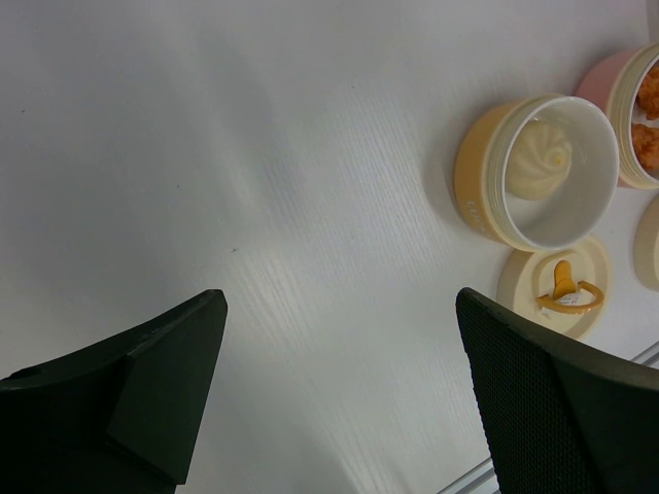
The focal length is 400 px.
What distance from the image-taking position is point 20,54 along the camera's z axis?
217 mm

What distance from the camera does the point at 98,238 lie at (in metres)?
0.246

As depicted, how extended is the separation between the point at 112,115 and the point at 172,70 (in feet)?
0.146

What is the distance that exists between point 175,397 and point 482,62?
31.3 centimetres

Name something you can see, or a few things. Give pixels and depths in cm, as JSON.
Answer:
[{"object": "cream-yellow tub", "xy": [480, 174], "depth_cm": 28.4}, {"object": "pink tub", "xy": [601, 82], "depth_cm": 32.1}, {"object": "whitish ball", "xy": [542, 160], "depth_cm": 28.9}]

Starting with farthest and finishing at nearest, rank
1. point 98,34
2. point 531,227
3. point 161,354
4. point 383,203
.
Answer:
point 531,227 → point 383,203 → point 98,34 → point 161,354

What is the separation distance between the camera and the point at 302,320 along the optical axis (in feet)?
0.986

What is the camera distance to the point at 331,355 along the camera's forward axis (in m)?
0.314

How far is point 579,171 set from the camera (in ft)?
1.029

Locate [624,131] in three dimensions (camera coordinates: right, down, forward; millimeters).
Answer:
(221, -89, 303)

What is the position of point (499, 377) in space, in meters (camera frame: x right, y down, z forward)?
(0.045, 0.035, 0.109)

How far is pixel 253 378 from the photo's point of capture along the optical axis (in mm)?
297

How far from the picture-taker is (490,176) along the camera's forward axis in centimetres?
28.0

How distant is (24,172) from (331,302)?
209 millimetres

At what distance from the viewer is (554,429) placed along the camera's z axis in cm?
8.1

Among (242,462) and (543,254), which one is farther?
(543,254)

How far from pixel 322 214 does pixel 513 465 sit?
0.694ft

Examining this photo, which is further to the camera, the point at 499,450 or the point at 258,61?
the point at 258,61
